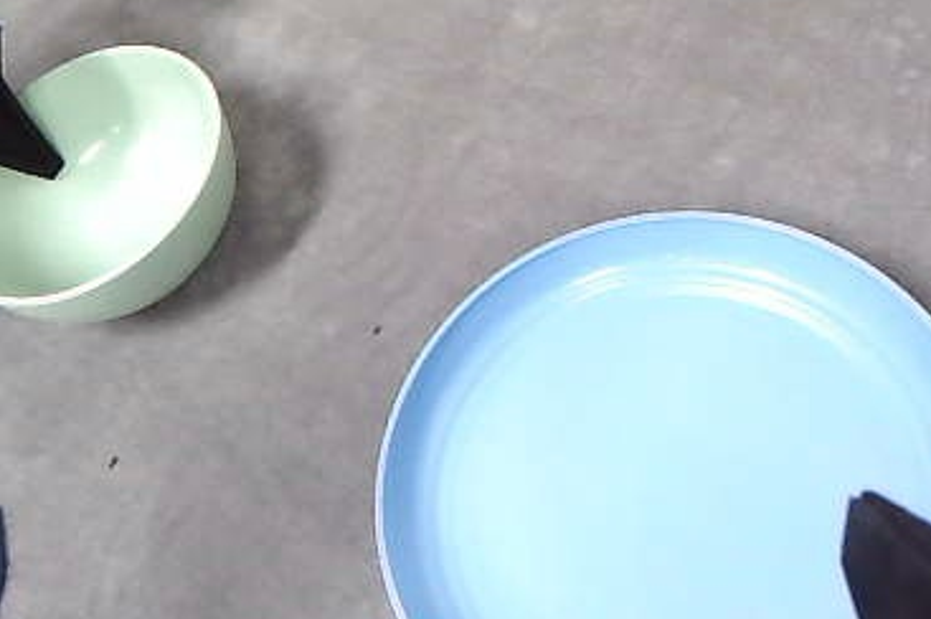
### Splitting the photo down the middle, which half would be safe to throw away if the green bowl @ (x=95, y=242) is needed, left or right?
Right

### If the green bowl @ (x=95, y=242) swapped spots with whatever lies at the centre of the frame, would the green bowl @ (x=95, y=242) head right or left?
Right

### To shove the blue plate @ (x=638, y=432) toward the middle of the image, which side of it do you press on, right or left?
Right

